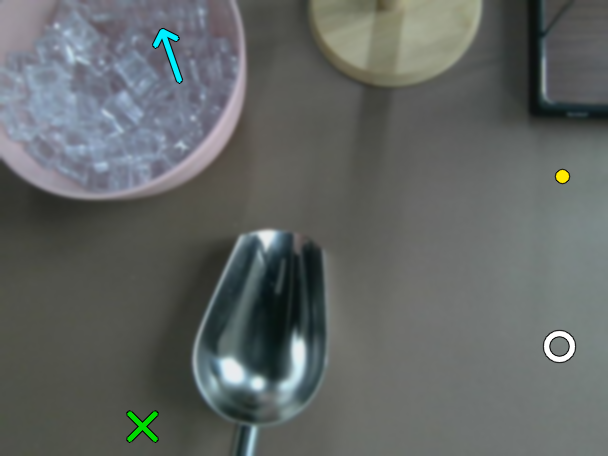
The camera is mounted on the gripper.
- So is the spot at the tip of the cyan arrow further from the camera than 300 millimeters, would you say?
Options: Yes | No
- Yes
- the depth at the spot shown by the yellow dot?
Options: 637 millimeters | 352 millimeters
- 352 millimeters
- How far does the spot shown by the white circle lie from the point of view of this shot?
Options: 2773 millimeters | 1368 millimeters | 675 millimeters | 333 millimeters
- 333 millimeters
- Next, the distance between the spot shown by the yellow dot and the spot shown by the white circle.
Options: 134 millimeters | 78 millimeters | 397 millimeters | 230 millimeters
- 134 millimeters
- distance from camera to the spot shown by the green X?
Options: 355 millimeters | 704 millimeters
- 355 millimeters
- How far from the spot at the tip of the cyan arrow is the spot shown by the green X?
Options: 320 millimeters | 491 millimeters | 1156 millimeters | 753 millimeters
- 320 millimeters
